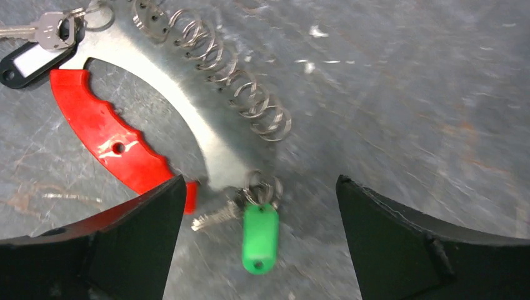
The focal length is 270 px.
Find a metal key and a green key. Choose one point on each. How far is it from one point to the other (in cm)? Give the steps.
Metal key: at (41, 31), depth: about 16.0 cm
Green key: at (260, 217), depth: about 17.3 cm
Gap across the image: about 17.3 cm
Depth gap = 17.3 - 16.0 = 1.3 cm
Distance = sqrt(gap across the image^2 + depth gap^2) = sqrt(17.3^2 + 1.3^2) = 17.3 cm
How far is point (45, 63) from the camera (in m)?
0.159
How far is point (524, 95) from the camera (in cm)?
20.9
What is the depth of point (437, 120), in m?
0.199
